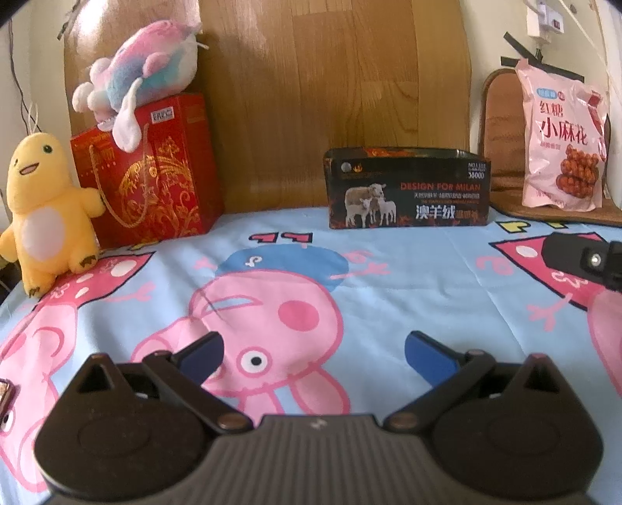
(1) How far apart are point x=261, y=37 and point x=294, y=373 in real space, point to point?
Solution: 43.1 centimetres
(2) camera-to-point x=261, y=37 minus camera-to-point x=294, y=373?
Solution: 16.1 centimetres
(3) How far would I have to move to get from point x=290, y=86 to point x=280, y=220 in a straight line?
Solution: 20.1 centimetres
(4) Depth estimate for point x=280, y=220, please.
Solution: 37.2 centimetres
